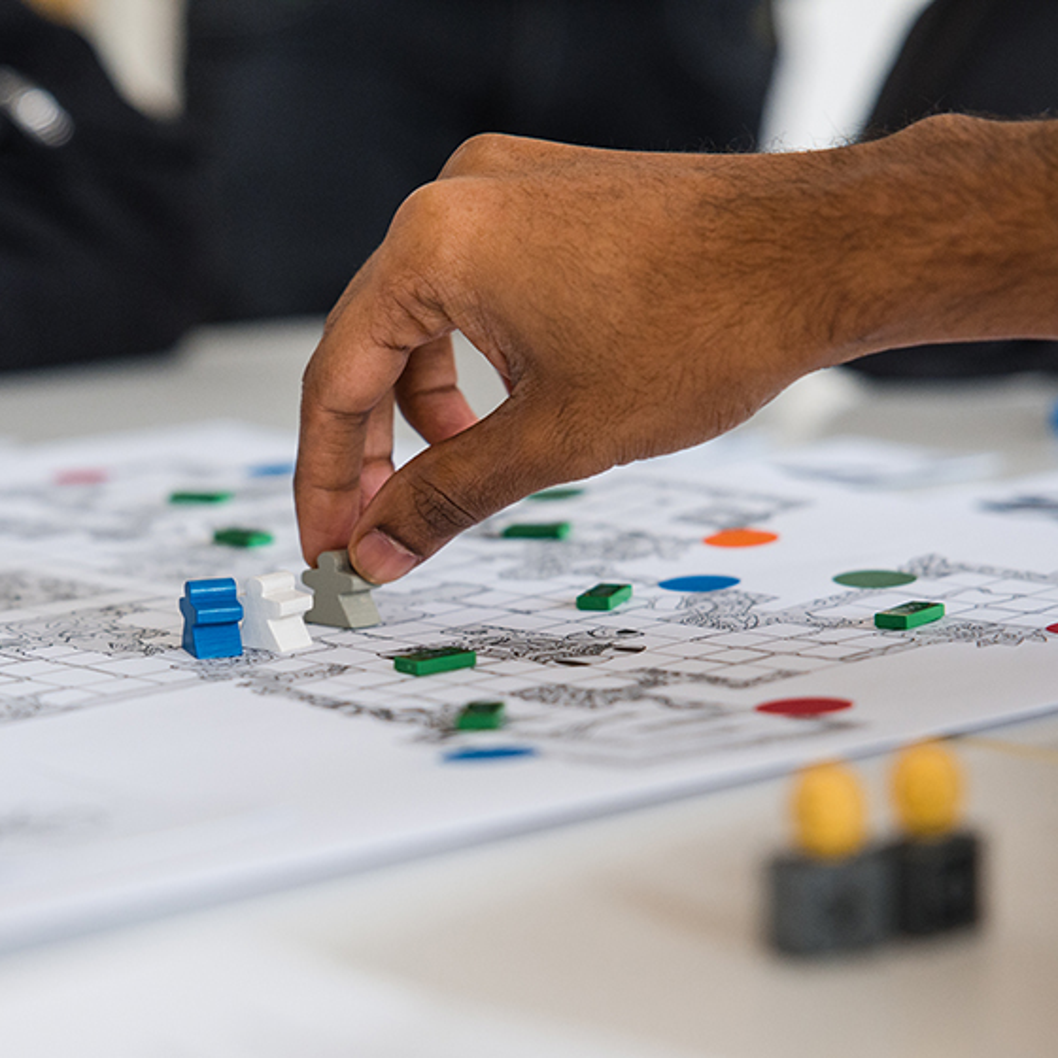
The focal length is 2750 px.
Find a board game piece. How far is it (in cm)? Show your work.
Location: (830, 871)
Edges: (826, 955), (830, 764)
Size in pixels = √((830 - 826)² + (955 - 764)²) = 191 px
Real size ≈ 3.1 cm
Distance = focal length × real size / size in pixels = 2750 × 3.1 / 191 = 44.6 cm
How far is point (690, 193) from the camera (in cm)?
61.0
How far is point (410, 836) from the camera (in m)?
0.487
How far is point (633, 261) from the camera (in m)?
0.606
